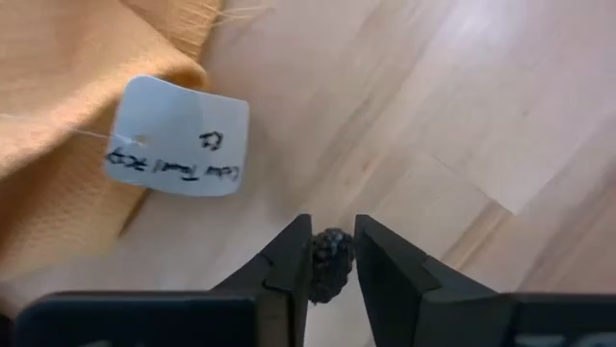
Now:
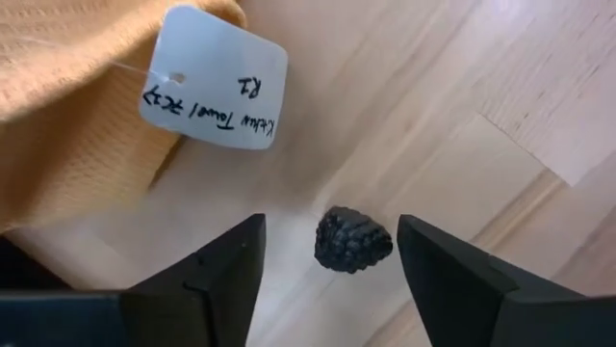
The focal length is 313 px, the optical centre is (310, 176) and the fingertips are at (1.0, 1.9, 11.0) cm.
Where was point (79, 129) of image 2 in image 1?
[43, 190]
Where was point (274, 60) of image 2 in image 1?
[236, 114]
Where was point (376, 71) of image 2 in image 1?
[333, 117]
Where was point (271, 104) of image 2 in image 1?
[235, 153]
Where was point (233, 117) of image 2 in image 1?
[197, 168]
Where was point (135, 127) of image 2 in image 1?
[99, 185]
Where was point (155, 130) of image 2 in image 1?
[120, 185]
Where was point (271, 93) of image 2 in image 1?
[234, 143]
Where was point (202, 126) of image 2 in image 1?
[167, 179]
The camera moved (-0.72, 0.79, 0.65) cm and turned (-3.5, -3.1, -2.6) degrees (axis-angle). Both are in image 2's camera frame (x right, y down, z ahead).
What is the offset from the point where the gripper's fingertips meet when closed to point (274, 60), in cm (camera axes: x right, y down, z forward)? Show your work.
In image 1: (236, 114)
Lens distortion: small
With the camera's turn undone = (236, 114) rotated by (3.5, 3.1, 2.6) degrees = (256, 92)
Shift in y = 92 − 60 = 32 px
Pixels from centre = 92 − 176 = -84 px
Depth = (focal length × move down − pixels from centre × move ahead) ÷ shift = (313 × 0.79 − (-84) × 0.65) ÷ 32 = (247.27 − (-54.6)) ÷ 32 = 301.87 ÷ 32 = 9.4 cm
Right of the camera = (x − centre x) × depth ÷ focal length = (274 − 310) × 9.4 ÷ 313 = -1.1 cm
Down from the camera = (y − centre y) × depth ÷ focal length = (60 − 176) × 9.4 ÷ 313 = -3.5 cm
Offset = (right, down, depth) − fingertips = (-1.1, -3.5, 9.4) − (1.0, 1.9, 11.0) = (-2.1, -5.4, -1.6) cm
Between the fingers? no
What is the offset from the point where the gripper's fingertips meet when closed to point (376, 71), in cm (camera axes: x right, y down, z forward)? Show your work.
In image 1: (333, 117)
Lens distortion: small
With the camera's turn undone = (333, 117) rotated by (3.5, 3.1, 2.6) degrees = (354, 98)
Shift in y = 98 − 71 = 27 px
Pixels from centre = 98 − 176 = -78 px
Depth = (focal length × move down − pixels from centre × move ahead) ÷ shift = (313 × 0.79 − (-78) × 0.65) ÷ 27 = (247.27 − (-50.7)) ÷ 27 = 297.97 ÷ 27 = 11.0 cm
Right of the camera = (x − centre x) × depth ÷ focal length = (376 − 310) × 11.0 ÷ 313 = 2.3 cm
Down from the camera = (y − centre y) × depth ÷ focal length = (71 − 176) × 11.0 ÷ 313 = -3.7 cm
Offset = (right, down, depth) − fingertips = (2.3, -3.7, 11.0) − (1.0, 1.9, 11.0) = (1.3, -5.6, 0.0) cm
Between the fingers? no
